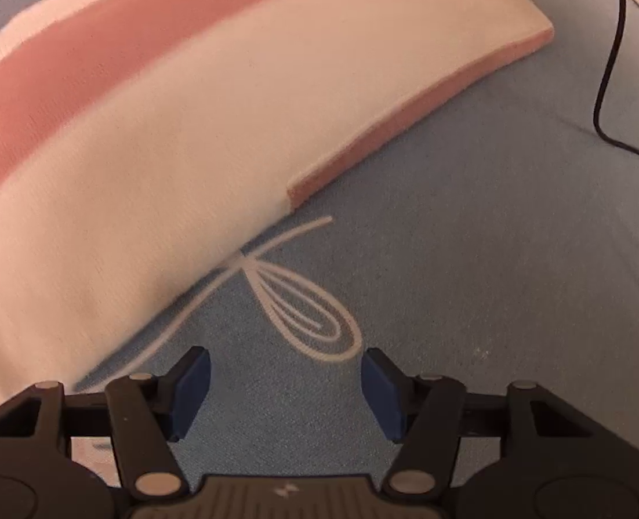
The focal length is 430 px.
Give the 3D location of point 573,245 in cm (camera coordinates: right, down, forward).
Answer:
(12.6, -0.7, 18.9)

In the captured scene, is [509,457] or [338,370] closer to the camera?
[509,457]

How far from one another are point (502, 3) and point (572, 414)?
0.292 m

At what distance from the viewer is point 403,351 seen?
0.534 feet

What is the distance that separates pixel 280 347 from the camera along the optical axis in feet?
0.525

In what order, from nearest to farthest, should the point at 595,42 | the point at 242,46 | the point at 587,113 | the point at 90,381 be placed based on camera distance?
the point at 90,381, the point at 242,46, the point at 587,113, the point at 595,42

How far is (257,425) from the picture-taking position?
147 millimetres

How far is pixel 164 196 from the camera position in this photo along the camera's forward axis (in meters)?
0.167

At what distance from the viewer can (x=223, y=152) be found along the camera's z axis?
0.177 m

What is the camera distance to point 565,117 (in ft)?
0.761

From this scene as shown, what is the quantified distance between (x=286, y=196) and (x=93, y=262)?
0.083 meters

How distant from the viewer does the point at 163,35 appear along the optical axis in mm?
194

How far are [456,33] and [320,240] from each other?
0.163m

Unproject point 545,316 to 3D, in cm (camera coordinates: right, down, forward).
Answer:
(10.0, 2.5, 17.2)

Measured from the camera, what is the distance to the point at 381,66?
20.7cm

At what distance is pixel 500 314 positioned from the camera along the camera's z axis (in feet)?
0.564

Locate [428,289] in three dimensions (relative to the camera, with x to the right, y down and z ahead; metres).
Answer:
(0.045, 0.012, 0.175)

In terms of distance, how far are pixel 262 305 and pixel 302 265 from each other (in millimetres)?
23

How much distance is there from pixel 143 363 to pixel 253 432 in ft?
0.160

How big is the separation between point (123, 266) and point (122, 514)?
0.117 metres

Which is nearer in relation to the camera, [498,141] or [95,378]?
[95,378]

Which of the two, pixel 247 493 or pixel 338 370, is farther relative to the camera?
pixel 338 370

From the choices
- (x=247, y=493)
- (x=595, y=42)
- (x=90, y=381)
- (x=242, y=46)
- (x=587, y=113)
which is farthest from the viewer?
(x=595, y=42)
